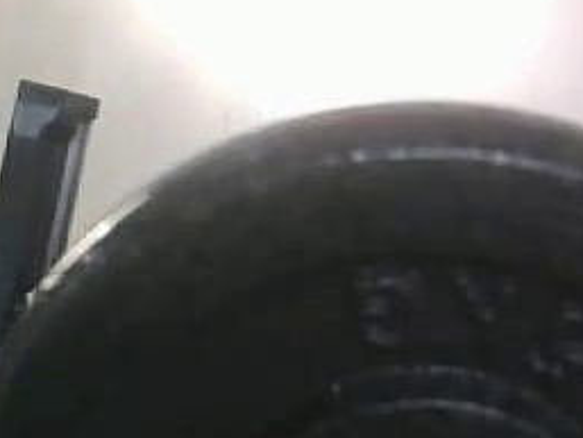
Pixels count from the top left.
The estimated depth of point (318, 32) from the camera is 47.1 centimetres.
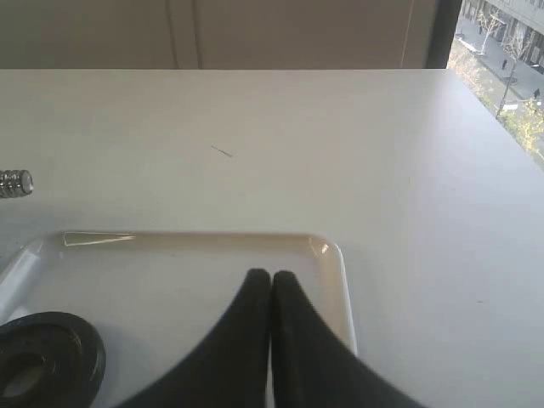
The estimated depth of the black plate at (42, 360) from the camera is 26.6 centimetres.
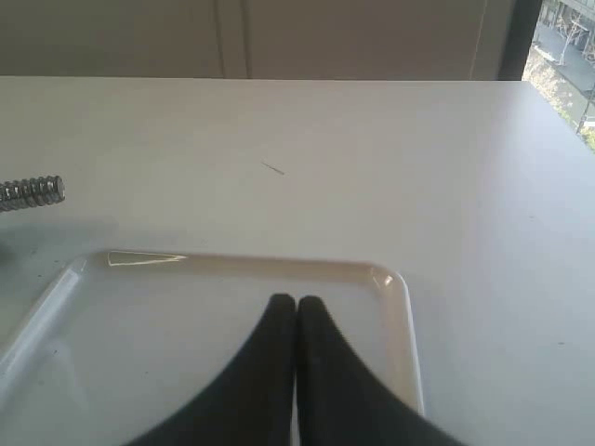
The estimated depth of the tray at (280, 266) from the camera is 35.5 centimetres.
